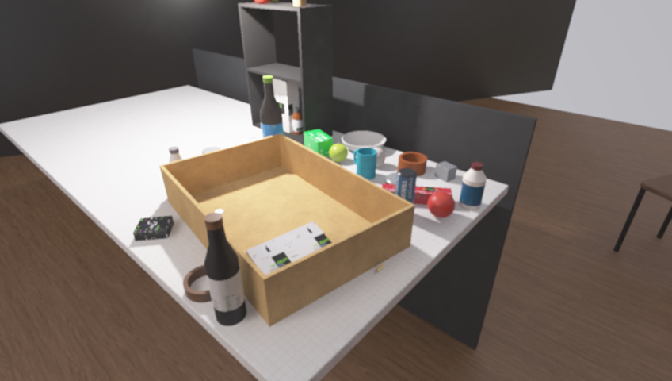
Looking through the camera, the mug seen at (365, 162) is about 4.0 ft away.
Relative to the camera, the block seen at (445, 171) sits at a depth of 4.1 ft.
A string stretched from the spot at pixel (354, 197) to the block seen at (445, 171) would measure 1.2 ft.
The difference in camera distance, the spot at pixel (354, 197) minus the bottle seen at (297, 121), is -1.7 ft.
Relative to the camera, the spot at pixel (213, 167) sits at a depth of 3.9 ft.
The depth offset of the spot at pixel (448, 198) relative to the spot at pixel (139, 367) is -1.9 ft.
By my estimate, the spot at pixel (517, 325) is 5.9 ft from the camera.
